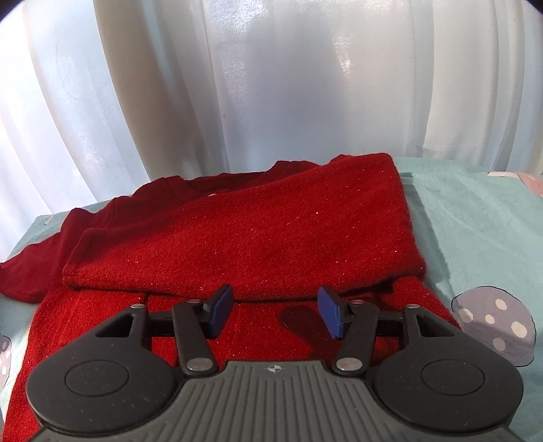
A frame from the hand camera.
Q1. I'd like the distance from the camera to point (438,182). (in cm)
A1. Close to 27.2 cm.

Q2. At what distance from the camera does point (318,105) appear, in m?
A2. Somewhere near 0.345 m.

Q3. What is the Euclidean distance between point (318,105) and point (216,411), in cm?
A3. Approximately 38.8 cm.

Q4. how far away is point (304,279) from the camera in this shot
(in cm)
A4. Its depth is about 18.0 cm.

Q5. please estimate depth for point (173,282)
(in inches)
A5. Looks like 7.8 in.

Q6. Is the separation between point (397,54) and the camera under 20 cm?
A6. no

